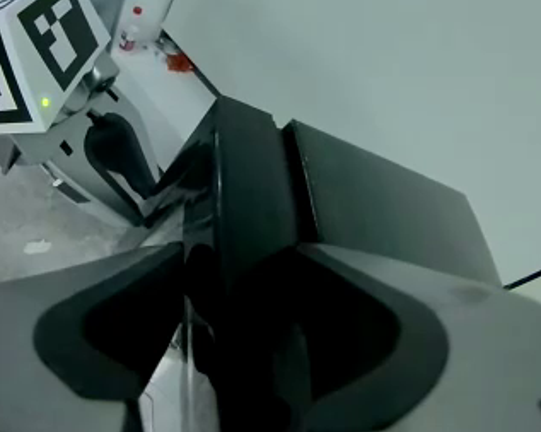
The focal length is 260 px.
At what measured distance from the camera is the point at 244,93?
33.81 inches

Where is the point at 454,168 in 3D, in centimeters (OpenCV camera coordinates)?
(55.4, -10.5, 70.2)

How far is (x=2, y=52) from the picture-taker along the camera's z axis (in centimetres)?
6.7

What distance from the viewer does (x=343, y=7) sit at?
542 millimetres

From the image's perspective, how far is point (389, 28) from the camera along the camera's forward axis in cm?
53.3

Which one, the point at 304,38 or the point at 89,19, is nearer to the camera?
the point at 89,19

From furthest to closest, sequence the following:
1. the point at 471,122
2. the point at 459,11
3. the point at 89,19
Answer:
the point at 471,122, the point at 459,11, the point at 89,19

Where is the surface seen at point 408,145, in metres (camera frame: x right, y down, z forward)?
(0.419, -0.185, 0.722)

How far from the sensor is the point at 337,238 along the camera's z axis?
0.123 meters

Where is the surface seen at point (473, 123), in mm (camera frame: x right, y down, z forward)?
(570, -206, 599)

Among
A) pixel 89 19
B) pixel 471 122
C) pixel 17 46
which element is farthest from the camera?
pixel 471 122

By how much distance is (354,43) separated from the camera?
59.8 cm

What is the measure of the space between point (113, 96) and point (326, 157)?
0.608 feet

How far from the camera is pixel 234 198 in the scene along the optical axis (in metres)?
0.103

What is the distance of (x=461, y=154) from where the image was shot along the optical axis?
0.667 metres

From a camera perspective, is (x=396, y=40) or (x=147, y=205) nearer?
(x=147, y=205)

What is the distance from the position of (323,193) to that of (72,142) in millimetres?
169

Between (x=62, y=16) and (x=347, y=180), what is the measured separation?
18.8 cm

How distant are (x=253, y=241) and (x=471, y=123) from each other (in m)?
0.788

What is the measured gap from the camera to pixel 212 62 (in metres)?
0.834

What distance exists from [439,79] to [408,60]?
9.8 cm

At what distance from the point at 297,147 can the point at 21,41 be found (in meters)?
0.148

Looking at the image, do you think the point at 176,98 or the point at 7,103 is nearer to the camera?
the point at 7,103
